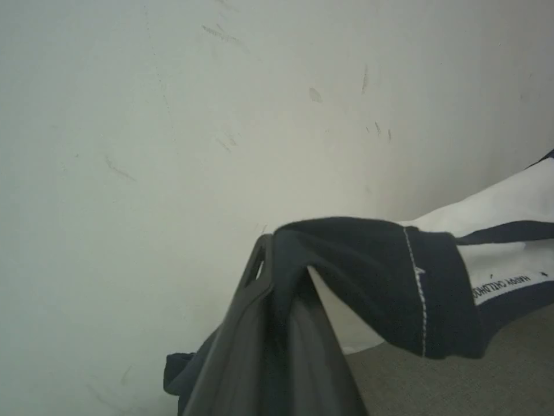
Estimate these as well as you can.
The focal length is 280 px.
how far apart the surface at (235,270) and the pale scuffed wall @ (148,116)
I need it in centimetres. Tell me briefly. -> Close to 16.9 centimeters.
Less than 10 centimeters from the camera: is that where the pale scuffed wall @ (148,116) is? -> nope
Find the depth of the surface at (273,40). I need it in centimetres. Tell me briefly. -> Estimated at 23.1 centimeters.
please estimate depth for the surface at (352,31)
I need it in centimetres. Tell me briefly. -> About 24.7 centimeters from the camera.
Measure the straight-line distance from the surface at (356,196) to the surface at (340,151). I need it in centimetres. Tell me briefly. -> roughly 5.9 centimeters
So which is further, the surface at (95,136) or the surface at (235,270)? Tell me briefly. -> The surface at (235,270).
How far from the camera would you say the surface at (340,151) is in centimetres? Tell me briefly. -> 28.9 centimeters.
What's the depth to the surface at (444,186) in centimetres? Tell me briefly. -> Depth: 35.6 centimeters.
